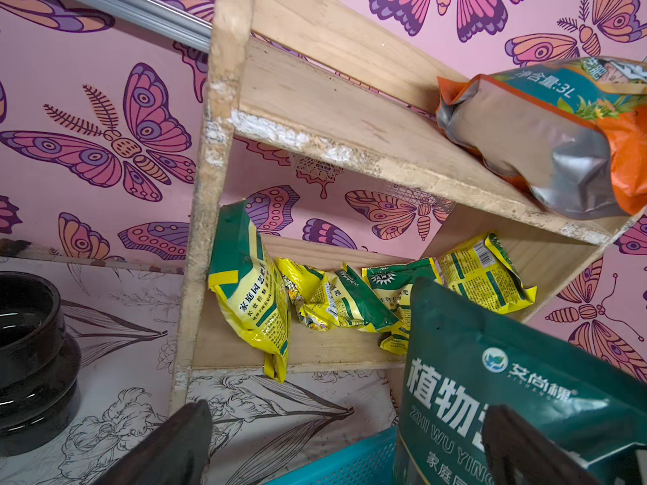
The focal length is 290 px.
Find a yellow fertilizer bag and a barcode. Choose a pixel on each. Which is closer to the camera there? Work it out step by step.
Yellow fertilizer bag: pixel (243, 278), depth ≈ 21.8 cm
Barcode: pixel (333, 307), depth ≈ 29.0 cm
Depths: 21.8 < 29.0
Closer: yellow fertilizer bag
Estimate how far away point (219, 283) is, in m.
0.19
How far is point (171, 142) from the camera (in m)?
0.46
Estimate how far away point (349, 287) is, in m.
0.36
